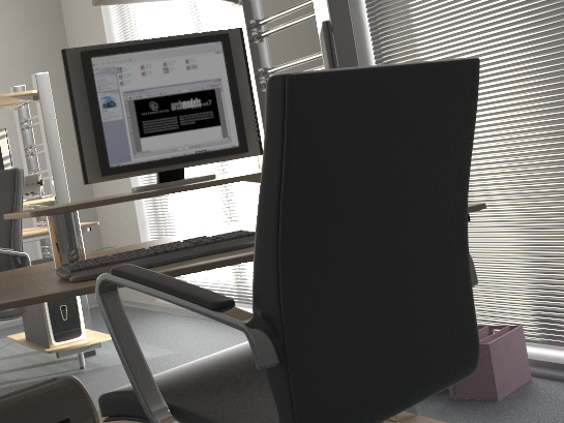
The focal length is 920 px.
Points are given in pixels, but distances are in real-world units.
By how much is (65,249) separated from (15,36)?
4.82 m

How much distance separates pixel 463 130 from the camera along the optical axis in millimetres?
1609

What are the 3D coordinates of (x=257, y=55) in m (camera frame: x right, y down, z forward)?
(-0.08, -0.50, 2.93)

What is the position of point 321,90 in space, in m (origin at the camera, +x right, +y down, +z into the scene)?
(0.06, -0.18, 1.32)

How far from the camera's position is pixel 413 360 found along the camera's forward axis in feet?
5.15

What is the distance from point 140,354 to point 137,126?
3.42ft

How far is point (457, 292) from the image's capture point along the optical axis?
1.67 metres

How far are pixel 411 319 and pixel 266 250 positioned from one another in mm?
343

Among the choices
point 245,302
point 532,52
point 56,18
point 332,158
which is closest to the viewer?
point 332,158

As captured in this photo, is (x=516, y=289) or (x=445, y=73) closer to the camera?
(x=445, y=73)

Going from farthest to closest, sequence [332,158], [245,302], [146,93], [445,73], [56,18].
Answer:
[56,18], [245,302], [146,93], [445,73], [332,158]

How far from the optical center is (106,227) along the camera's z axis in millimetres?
6886

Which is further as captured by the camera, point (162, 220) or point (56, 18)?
point (56, 18)

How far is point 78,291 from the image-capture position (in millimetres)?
1852

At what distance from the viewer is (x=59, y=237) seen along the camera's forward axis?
7.62 feet

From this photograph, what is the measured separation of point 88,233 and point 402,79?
5.77m

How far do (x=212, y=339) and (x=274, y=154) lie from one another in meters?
3.70

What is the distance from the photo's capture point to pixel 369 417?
150 centimetres

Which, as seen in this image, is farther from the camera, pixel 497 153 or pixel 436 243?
pixel 497 153

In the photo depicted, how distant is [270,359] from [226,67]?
1.41 m

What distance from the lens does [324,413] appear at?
141 centimetres

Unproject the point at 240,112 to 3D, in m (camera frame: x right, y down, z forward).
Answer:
(-0.12, -0.29, 2.62)

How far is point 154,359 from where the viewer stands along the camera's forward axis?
15.3 ft
